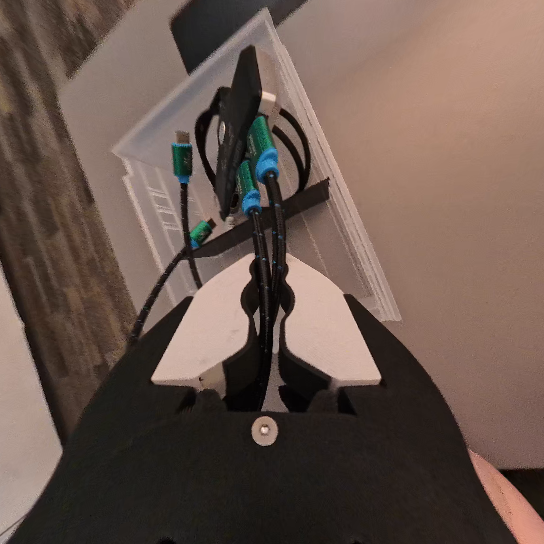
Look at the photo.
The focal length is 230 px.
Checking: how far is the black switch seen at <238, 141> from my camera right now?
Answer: 5.2 inches
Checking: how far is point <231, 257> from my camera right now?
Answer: 13.5 inches
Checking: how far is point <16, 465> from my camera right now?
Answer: 63.1 inches
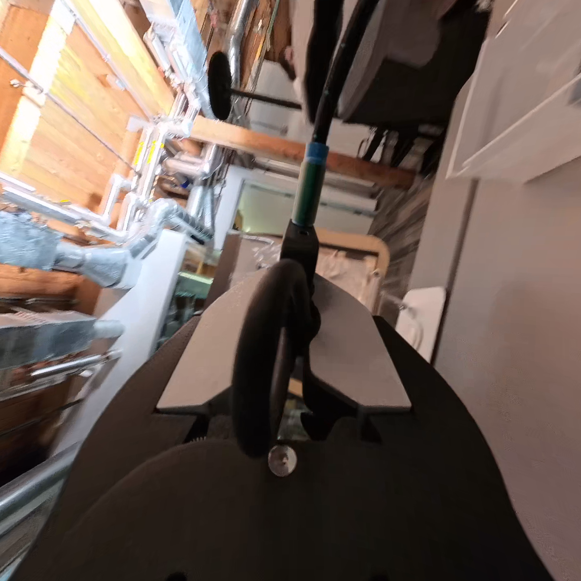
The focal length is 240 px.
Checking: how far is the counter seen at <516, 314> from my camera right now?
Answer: 12.1 inches
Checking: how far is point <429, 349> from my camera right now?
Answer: 17.8 inches
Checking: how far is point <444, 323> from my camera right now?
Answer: 17.5 inches
